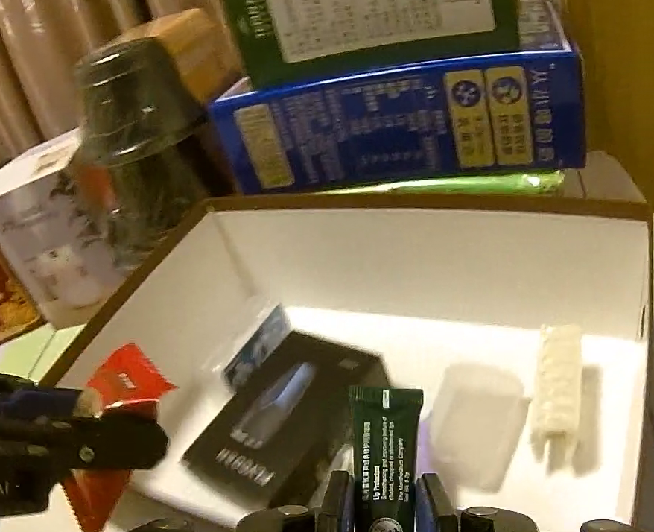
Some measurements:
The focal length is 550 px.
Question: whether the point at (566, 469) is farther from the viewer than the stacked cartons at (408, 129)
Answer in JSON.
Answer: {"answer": false}

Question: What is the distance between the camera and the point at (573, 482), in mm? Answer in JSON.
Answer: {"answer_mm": 285}

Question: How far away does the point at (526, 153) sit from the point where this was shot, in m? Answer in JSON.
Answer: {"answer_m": 0.380}

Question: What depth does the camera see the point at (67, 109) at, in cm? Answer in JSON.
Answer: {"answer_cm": 146.1}

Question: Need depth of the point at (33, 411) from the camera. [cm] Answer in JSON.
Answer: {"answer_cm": 19.4}

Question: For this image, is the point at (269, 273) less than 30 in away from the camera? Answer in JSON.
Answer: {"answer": true}

